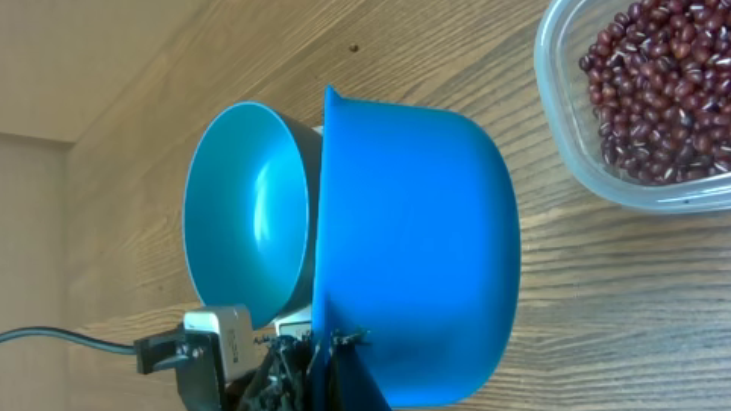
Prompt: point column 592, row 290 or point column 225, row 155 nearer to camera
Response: Point column 592, row 290.

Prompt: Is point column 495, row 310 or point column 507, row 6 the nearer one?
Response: Point column 495, row 310.

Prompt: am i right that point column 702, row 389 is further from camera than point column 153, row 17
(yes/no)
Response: No.

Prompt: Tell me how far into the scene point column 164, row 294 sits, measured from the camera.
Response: 64.8 cm.

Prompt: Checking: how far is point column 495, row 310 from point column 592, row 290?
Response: 21.9 cm.

